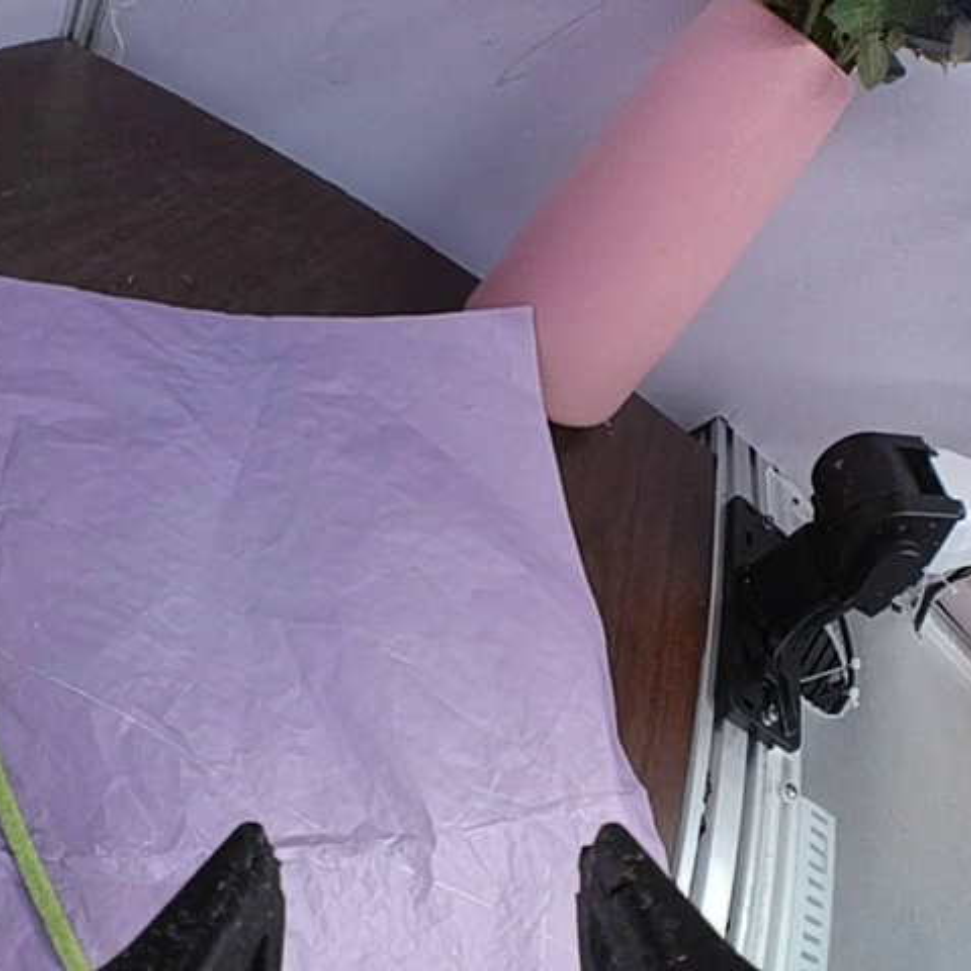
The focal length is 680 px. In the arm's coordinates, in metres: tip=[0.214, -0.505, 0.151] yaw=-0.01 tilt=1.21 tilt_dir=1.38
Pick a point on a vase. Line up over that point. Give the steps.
Vase: pixel (620, 261)
Where the gripper would land: (243, 928)
Gap right in the image ≈ 0.117 m
Gap up in the image ≈ 0.302 m
Image right, in the arm's axes = (cos(yaw), sin(yaw)) = (cos(-0.01), sin(-0.01)) = (1.000, -0.010)
Image up, in the arm's axes = (-sin(yaw), cos(yaw)) = (0.010, 1.000)
Move = gap right * image right + gap up * image up = 0.117 * (1.000, -0.010) + 0.302 * (0.010, 1.000) = (0.120, 0.301) m
Goal = tip + move = (0.214, -0.505) + (0.120, 0.301) = (0.334, -0.204) m
Distance to move = sqrt(0.120^2 + 0.301^2) = 0.324 m
Already lined up (within 0.02 m)? 0.324 >= 0.02, so no
